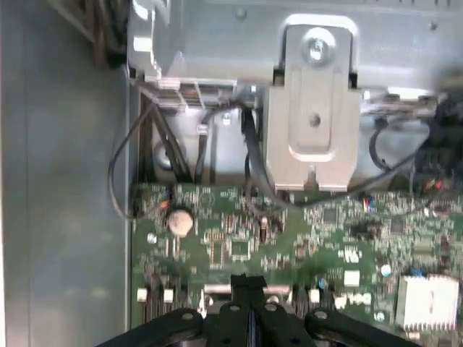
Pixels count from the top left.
- Grasp planning: width of the metal bracket at (314, 110)? Use a full sentence.
- The true width of the metal bracket at (314, 110) is 50 millimeters.
- How much length does the metal bracket at (314, 110) have? Use a full sentence.
- At full length, the metal bracket at (314, 110) measures close to 75 millimeters.
